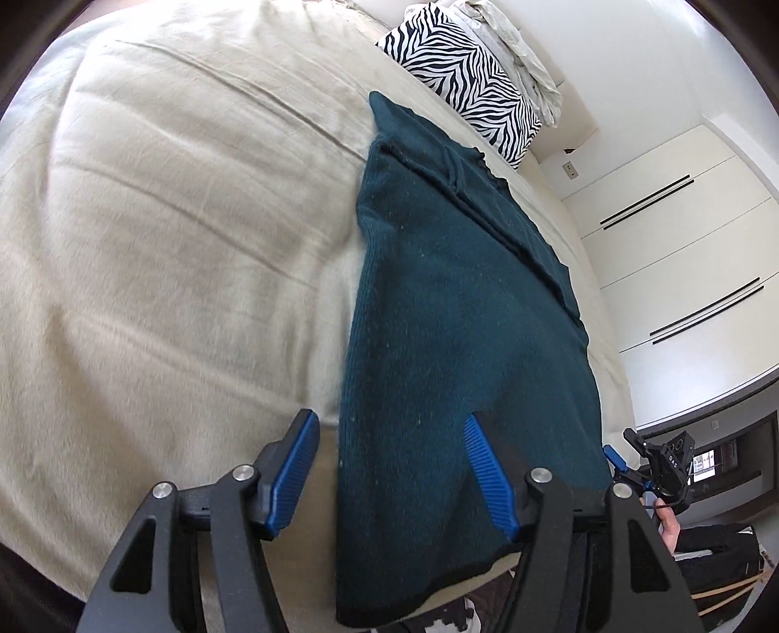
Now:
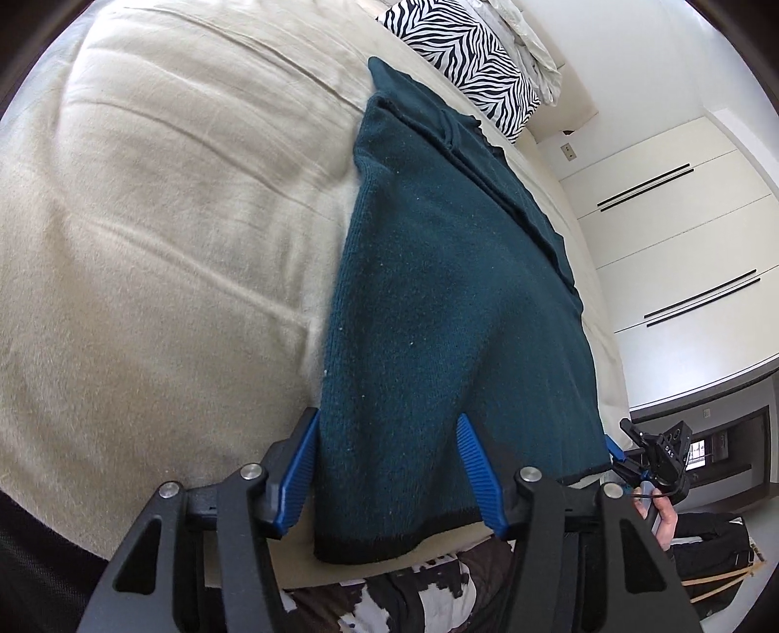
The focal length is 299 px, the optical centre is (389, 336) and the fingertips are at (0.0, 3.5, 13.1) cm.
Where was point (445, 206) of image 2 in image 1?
[450, 259]
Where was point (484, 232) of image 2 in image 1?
[490, 282]
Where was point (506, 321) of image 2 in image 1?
[511, 379]
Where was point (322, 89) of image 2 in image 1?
[322, 137]
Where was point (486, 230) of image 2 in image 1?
[492, 279]
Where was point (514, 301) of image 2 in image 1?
[519, 355]
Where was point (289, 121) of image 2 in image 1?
[288, 183]
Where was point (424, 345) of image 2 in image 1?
[431, 421]
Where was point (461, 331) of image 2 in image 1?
[467, 402]
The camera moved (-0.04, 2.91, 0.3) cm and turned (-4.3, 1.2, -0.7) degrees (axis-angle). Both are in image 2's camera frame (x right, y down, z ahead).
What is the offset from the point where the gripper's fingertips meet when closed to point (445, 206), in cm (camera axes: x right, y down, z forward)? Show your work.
Same point in image 1: (450, 259)
Lens distortion: too large to triangulate
Estimated depth ≈ 23.2 cm
Right of the camera ≈ 4.7 cm
Down from the camera ≈ -11.0 cm
From the fingertips = (right, down, depth) − fingertips = (4.7, -11.0, 23.2) − (0.0, 3.5, 13.1) = (4.7, -14.5, 10.1) cm
Between the fingers? no
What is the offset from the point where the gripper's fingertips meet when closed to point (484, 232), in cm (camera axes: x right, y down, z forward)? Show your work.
Same point in image 1: (490, 282)
Lens distortion: too large to triangulate
Estimated depth ≈ 26.7 cm
Right of the camera ≈ 9.1 cm
Down from the camera ≈ -10.1 cm
From the fingertips = (right, down, depth) − fingertips = (9.1, -10.1, 26.7) − (0.0, 3.5, 13.1) = (9.1, -13.6, 13.6) cm
Between the fingers? no
